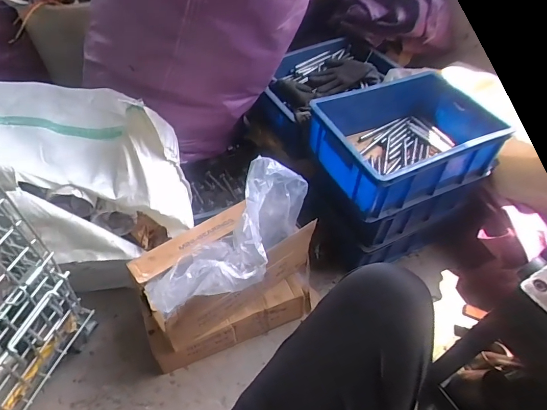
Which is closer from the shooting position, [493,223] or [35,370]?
[35,370]

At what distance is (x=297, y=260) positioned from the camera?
0.945 m

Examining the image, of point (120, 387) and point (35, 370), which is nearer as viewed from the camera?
point (35, 370)

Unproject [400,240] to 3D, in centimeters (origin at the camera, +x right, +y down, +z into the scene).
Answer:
(36.2, 10.1, 109.7)

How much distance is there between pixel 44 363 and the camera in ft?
2.546

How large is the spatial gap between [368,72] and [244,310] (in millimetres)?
777

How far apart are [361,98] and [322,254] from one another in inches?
17.17

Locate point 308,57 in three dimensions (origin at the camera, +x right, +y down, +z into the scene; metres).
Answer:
(0.112, -0.472, 1.227)

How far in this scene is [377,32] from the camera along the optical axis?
46.75 inches

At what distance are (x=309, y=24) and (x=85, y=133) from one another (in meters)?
0.925

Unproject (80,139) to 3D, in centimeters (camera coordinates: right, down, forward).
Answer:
(-40.9, -13.8, 81.3)

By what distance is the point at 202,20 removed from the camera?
0.759 meters

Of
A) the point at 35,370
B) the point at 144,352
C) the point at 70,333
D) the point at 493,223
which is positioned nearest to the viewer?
the point at 35,370

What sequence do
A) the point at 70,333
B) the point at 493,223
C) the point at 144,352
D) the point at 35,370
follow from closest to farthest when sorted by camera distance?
the point at 35,370, the point at 70,333, the point at 144,352, the point at 493,223

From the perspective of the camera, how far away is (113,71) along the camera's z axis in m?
0.919

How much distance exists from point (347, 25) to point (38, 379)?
1262 millimetres

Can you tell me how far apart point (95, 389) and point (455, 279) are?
3.220 feet

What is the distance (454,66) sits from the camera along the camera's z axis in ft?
4.658

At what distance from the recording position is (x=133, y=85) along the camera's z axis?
92.0 centimetres

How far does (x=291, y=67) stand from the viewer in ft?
3.948

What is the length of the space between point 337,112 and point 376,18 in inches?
16.93

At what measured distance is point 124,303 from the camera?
100.4 cm
